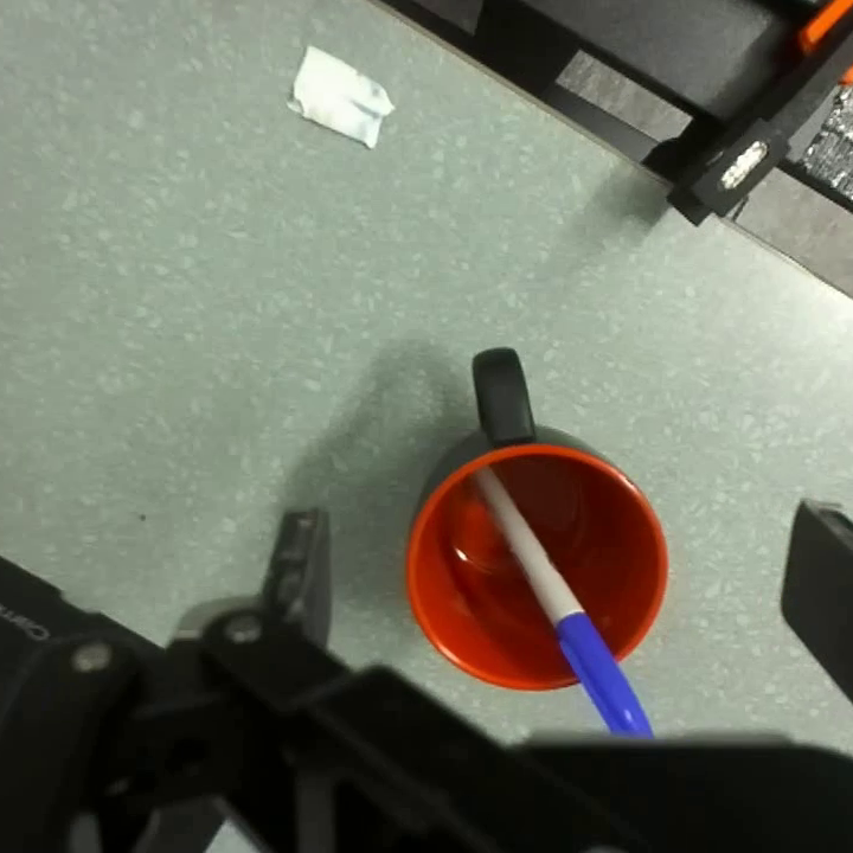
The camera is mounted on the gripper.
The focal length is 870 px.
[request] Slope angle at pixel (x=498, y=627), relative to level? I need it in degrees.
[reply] about 85°
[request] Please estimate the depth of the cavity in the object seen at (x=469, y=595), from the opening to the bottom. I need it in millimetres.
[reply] about 82 millimetres
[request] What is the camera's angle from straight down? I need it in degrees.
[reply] about 11°
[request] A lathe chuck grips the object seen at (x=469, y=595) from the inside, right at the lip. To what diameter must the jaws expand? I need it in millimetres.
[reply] about 85 millimetres
